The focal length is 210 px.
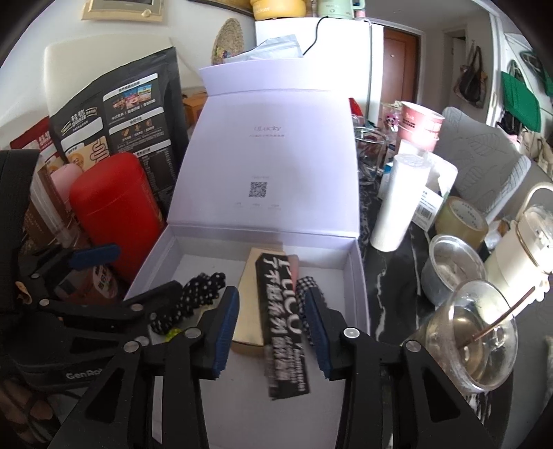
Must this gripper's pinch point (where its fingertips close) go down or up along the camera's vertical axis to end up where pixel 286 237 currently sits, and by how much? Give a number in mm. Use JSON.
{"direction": "up", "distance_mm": 35}

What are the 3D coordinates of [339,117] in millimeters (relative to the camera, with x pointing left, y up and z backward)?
(-89, 156, -241)

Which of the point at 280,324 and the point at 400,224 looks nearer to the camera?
the point at 280,324

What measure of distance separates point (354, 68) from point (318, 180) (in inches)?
28.78

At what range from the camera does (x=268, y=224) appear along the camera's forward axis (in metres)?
0.222

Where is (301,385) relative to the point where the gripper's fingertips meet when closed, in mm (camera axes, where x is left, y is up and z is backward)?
(-23, -85, -10)

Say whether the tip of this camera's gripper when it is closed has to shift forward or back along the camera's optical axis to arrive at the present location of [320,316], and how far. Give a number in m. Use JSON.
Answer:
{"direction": "back", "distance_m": 0.041}

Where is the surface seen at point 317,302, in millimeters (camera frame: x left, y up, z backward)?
(-22, -33, -98)

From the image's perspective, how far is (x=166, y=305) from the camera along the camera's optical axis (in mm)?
117

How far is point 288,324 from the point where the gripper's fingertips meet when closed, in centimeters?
5.0

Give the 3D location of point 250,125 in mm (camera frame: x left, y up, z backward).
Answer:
(28, 146, -255)

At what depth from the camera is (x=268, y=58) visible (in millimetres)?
337

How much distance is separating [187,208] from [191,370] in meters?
0.211

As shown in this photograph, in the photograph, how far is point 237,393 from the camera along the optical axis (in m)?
0.153

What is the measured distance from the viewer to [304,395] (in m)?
0.150

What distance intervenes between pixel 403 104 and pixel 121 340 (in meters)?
0.446

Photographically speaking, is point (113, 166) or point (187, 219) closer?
point (113, 166)

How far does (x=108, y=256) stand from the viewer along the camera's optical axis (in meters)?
0.157

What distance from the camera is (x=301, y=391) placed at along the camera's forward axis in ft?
0.452

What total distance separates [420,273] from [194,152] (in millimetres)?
345

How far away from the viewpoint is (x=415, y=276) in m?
0.233

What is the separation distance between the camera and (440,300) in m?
0.179

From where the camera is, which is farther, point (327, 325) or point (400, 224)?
point (400, 224)

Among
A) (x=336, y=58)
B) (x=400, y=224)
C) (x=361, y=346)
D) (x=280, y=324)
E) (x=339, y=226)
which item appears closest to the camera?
(x=361, y=346)

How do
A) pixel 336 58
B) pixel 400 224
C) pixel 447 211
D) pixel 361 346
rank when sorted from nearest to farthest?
pixel 361 346 < pixel 400 224 < pixel 447 211 < pixel 336 58

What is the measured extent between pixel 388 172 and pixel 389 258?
0.152 metres

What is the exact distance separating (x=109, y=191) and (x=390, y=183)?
299 millimetres
